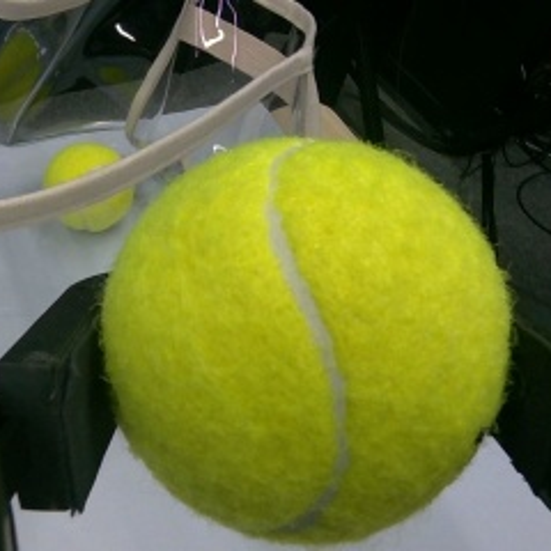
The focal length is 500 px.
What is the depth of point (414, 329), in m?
0.063
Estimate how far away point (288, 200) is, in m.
0.066
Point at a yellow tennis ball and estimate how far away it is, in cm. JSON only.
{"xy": [306, 311], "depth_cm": 6.2}
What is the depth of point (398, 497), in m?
0.068
